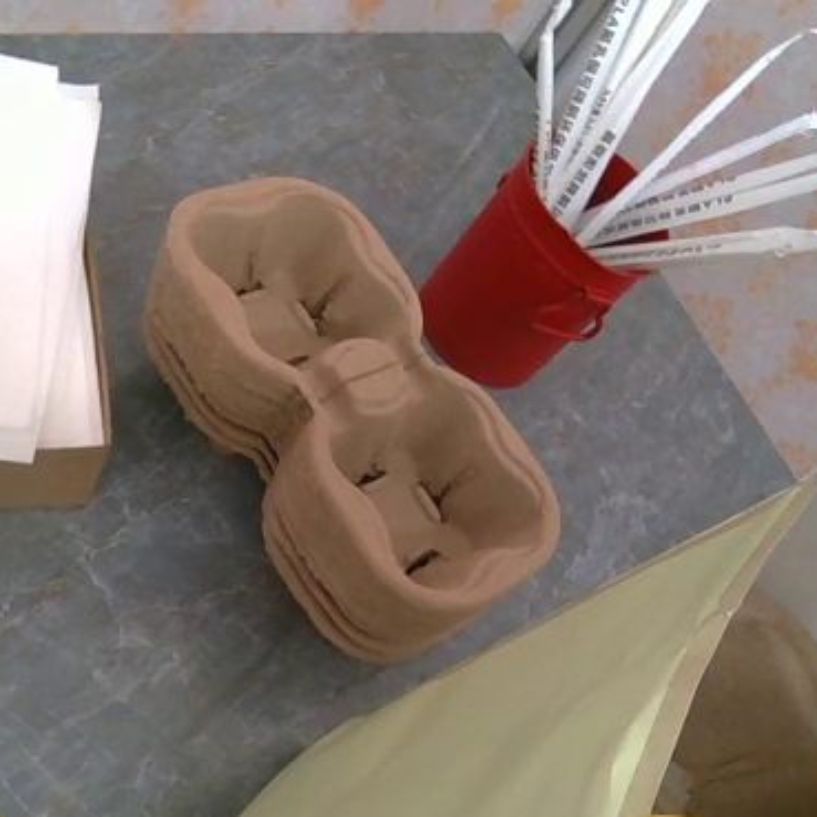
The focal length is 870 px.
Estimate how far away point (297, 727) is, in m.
0.399
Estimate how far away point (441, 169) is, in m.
0.608
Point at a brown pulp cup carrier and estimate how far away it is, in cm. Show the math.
Location: (410, 503)
Edges: (185, 199), (476, 614)
Apparent size = sqrt((476 - 185)**2 + (614 - 199)**2) = 507 px
Physical size ~ 21.2 cm
Distance = focal length * physical size / apparent size = 870 * 21.2 / 507 = 36.4 cm
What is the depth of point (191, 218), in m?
0.366
